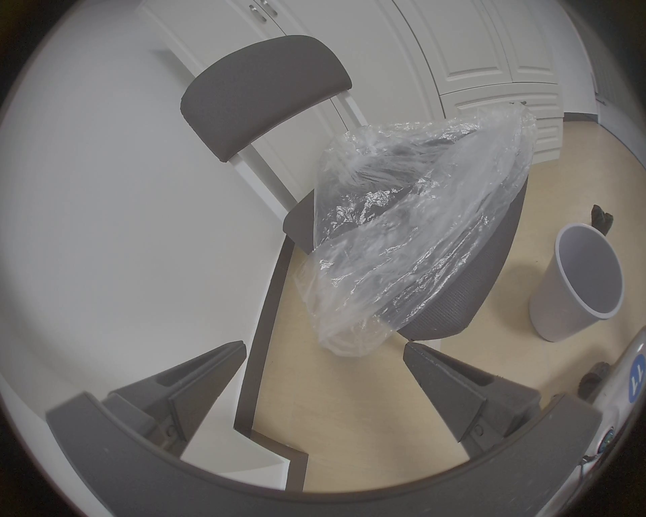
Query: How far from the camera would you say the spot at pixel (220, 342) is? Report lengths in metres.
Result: Maybe 0.569 metres.
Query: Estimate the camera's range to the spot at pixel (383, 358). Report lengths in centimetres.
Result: That's 47.5 centimetres.
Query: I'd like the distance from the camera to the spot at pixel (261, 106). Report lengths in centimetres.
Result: Maybe 26.5 centimetres.
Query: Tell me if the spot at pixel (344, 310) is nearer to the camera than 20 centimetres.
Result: yes
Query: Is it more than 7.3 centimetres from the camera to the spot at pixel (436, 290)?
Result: yes
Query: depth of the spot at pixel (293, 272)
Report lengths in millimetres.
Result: The spot at pixel (293, 272) sits about 960 millimetres away.
